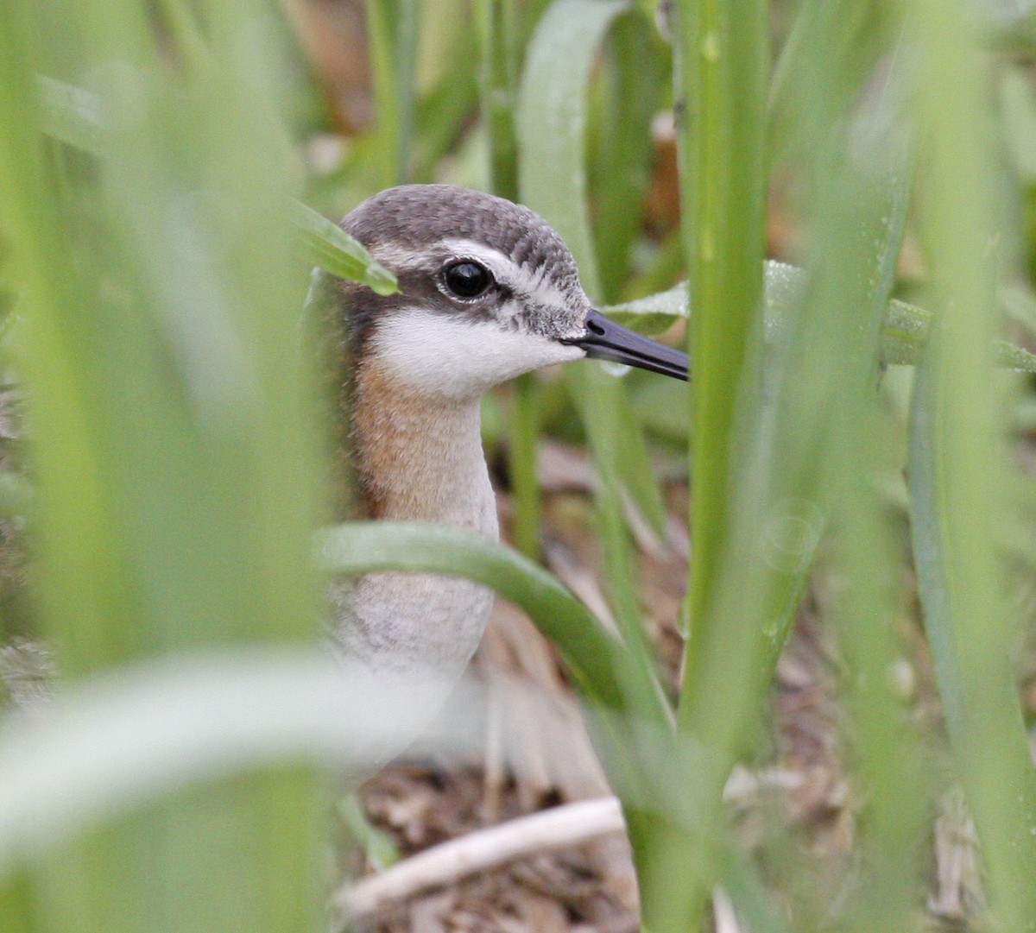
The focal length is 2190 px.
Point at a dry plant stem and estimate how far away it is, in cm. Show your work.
Pixel: (483, 854)
Endpoints: (336, 903), (620, 808)
Size in pixels = √((620 - 336)² + (903 - 808)²) = 299 px
Physical size ≈ 3.8 cm
Depth = focal length · physical size / size in pixels = 2190 · 3.8 / 299 = 27.8 cm
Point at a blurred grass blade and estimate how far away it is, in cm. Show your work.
Pixel: (314, 228)
Endpoints: (41, 97), (394, 280)
Size in pixels = √((394 - 41)² + (280 - 97)²) = 398 px
Physical size ≈ 3.6 cm
Depth = focal length · physical size / size in pixels = 2190 · 3.6 / 398 = 19.8 cm
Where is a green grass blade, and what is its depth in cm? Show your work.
Pixel: (516, 587)
Endpoints: (342, 525), (665, 711)
Size in pixels = √((665 - 342)² + (711 - 525)²) = 373 px
Physical size ≈ 3.5 cm
Depth = focal length · physical size / size in pixels = 2190 · 3.5 / 373 = 20.5 cm
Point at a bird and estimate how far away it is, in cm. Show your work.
Pixel: (439, 387)
Endpoints: (393, 673), (483, 192)
Size in pixels = √((483 - 393)² + (673 - 192)²) = 489 px
Physical size ≈ 5.9 cm
Depth = focal length · physical size / size in pixels = 2190 · 5.9 / 489 = 26.4 cm
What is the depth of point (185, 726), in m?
0.16
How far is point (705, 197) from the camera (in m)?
0.21
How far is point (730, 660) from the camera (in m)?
0.19
